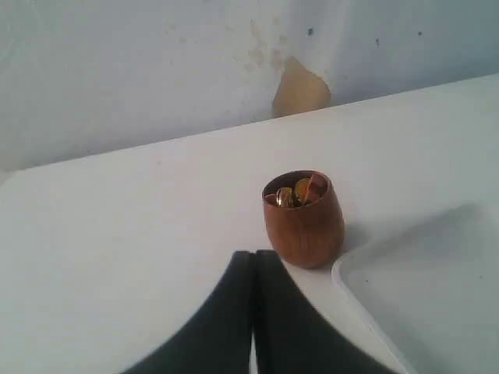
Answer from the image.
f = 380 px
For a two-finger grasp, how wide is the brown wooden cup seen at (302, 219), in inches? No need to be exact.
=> 3
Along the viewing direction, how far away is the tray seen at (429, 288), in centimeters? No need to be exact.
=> 32
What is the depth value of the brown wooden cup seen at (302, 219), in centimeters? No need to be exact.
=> 33
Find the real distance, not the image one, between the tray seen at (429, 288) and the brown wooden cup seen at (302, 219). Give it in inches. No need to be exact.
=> 5
